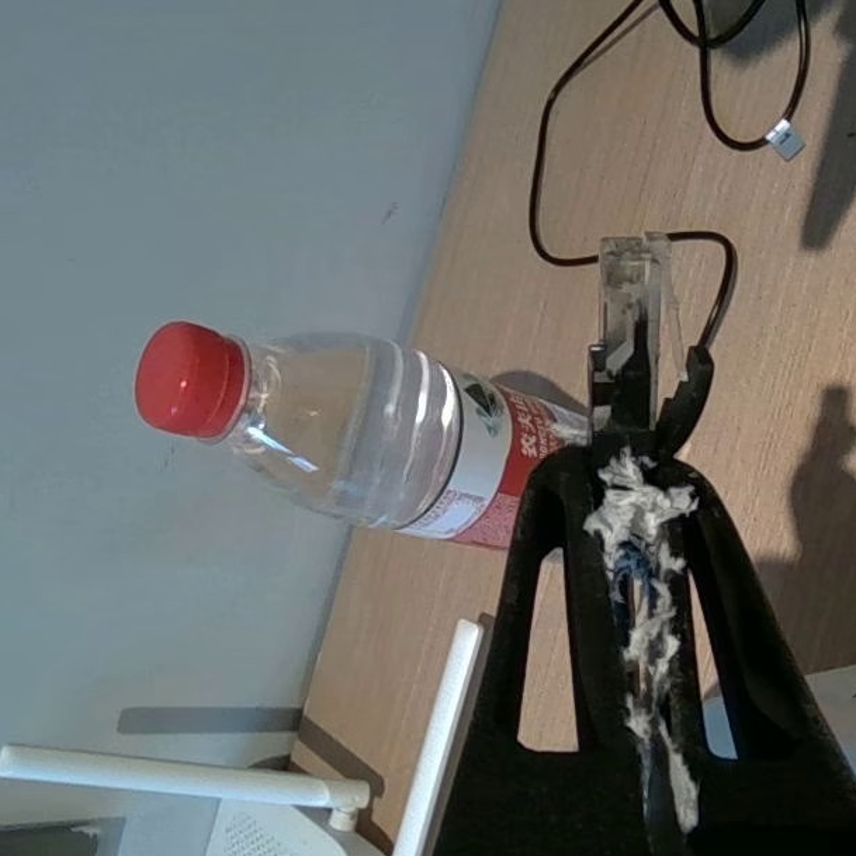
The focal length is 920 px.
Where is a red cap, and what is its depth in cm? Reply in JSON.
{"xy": [190, 367], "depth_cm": 26.1}
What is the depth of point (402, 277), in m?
0.519
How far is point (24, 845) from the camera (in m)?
0.434
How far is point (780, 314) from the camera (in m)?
0.377
